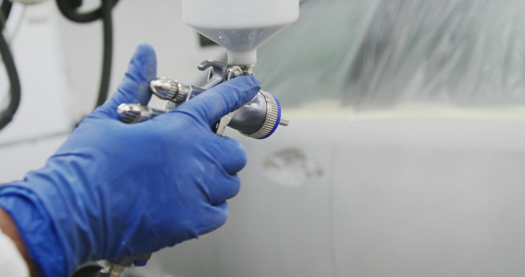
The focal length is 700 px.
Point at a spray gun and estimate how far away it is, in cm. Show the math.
Pixel: (218, 73)
Edge pixels: (118, 106), (287, 118)
Size in the image = √((287 − 118)² + (118 − 106)²) = 169 px
Real size ≈ 14.1 cm
Depth = focal length × real size ÷ size in the image = 700 × 14.1 ÷ 169 = 58.4 cm
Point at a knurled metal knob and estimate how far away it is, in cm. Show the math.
Pixel: (270, 117)
Edge pixels: (262, 138), (276, 97)
Size in the image = √((276 − 262)² + (138 − 97)²) = 43 px
Real size ≈ 3.7 cm
Depth = focal length × real size ÷ size in the image = 700 × 3.7 ÷ 43 = 60.2 cm
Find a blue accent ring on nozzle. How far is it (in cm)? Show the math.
Pixel: (277, 117)
Edge pixels: (270, 135), (278, 99)
Size in the image = √((278 − 270)² + (135 − 99)²) = 37 px
Real size ≈ 3.1 cm
Depth = focal length × real size ÷ size in the image = 700 × 3.1 ÷ 37 = 58.6 cm
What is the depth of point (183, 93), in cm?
55.7
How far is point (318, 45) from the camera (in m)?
0.724
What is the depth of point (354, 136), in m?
0.695
